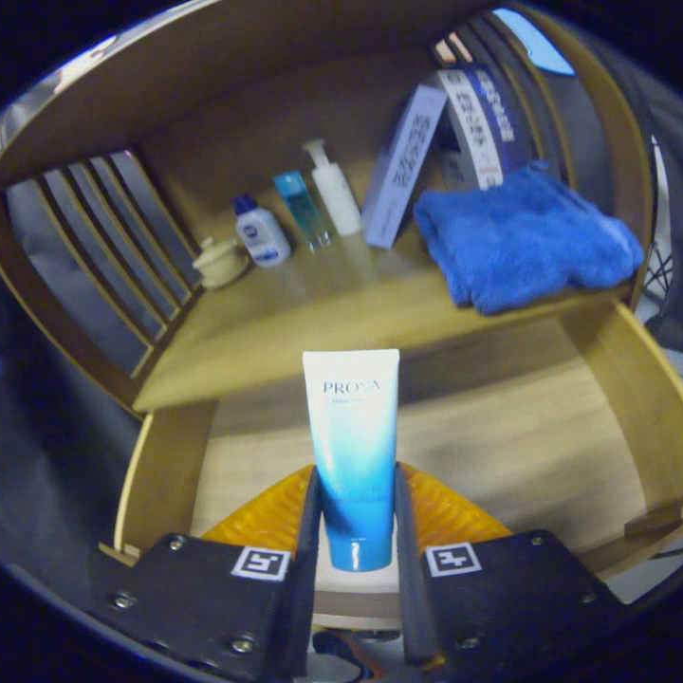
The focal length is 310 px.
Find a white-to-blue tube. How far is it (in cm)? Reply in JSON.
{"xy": [353, 446], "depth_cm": 12.2}
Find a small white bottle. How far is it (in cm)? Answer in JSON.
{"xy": [261, 232], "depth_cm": 42.2}
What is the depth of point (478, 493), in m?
0.25
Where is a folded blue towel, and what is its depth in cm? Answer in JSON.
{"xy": [522, 237], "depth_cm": 21.9}
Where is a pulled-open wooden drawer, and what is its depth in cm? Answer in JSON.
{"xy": [522, 446], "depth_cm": 27.5}
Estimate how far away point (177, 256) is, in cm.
46.4
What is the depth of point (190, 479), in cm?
32.9
